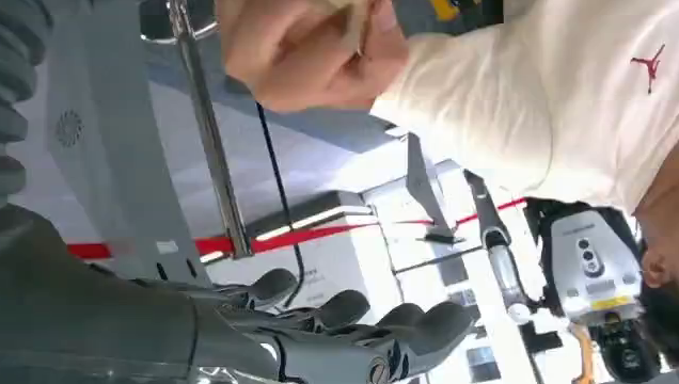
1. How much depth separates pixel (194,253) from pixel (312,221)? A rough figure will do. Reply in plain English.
In this image, pixel (312,221) is behind pixel (194,253) by roughly 4.6 metres.
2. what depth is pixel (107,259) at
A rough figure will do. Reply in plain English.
Relative to the camera, pixel (107,259) sits at a depth of 1.1 metres.
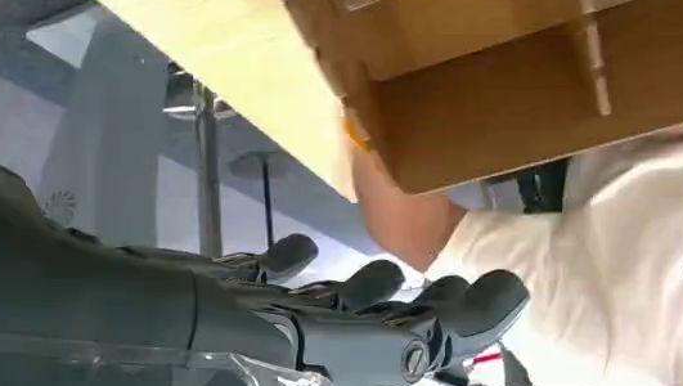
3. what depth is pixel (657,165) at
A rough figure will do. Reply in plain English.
Relative to the camera, pixel (657,165) sits at a depth of 0.7 metres.
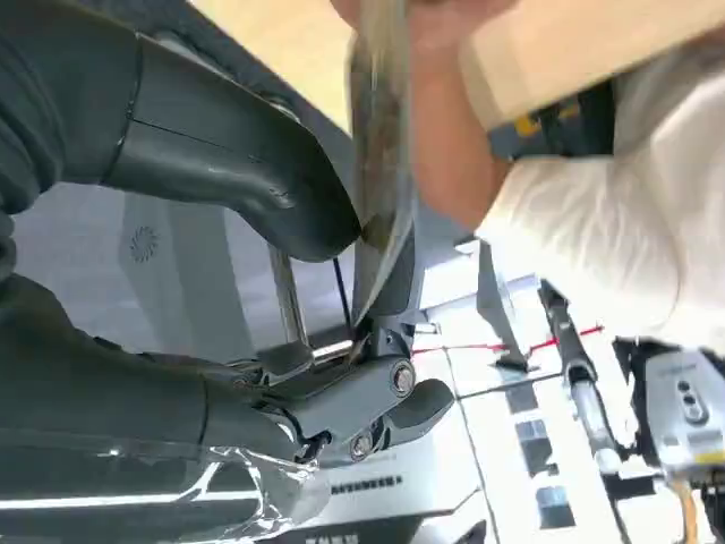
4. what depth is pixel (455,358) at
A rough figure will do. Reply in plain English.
Relative to the camera, pixel (455,358) sits at a depth of 6.3 metres.
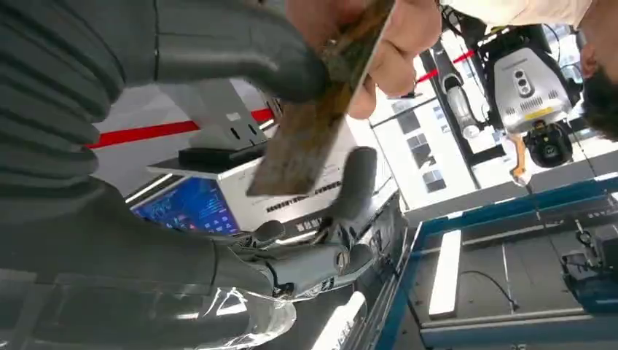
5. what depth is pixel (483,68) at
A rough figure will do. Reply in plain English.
Relative to the camera, pixel (483,68) sits at a depth of 1.7 metres.
